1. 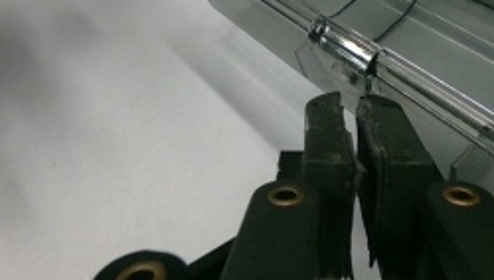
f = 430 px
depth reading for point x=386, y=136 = 7.5 cm
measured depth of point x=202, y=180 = 15.0 cm
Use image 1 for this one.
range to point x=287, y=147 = 14.5 cm
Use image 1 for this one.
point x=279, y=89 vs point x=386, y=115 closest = point x=386, y=115
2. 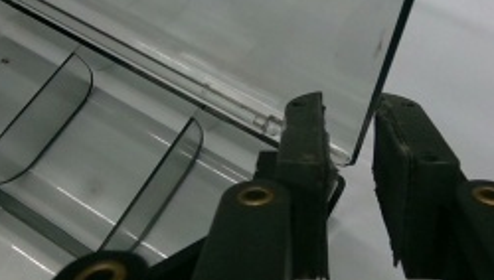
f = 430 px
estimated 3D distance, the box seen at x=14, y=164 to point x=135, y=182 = 5.2 cm
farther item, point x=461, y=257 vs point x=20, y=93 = point x=20, y=93
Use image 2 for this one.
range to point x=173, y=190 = 18.1 cm
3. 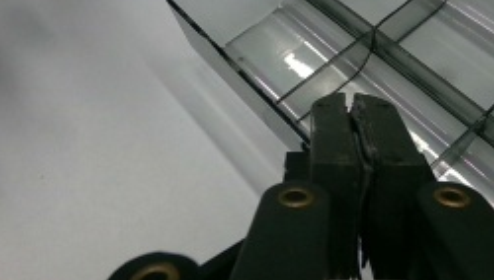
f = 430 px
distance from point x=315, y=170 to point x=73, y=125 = 17.0 cm
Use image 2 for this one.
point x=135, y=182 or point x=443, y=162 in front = point x=443, y=162
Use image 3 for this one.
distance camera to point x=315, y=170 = 7.6 cm
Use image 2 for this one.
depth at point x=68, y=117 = 19.9 cm
